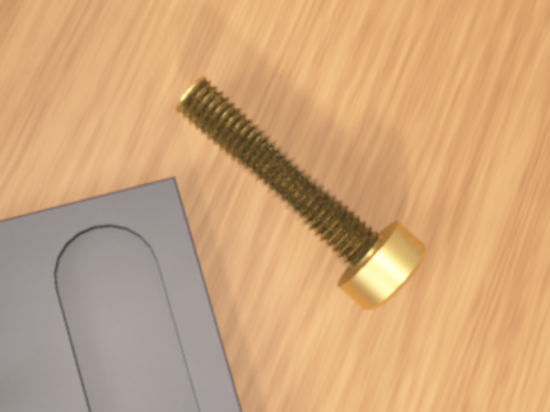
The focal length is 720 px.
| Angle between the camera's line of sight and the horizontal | 75 degrees |
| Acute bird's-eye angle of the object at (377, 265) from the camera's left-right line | 41 degrees |
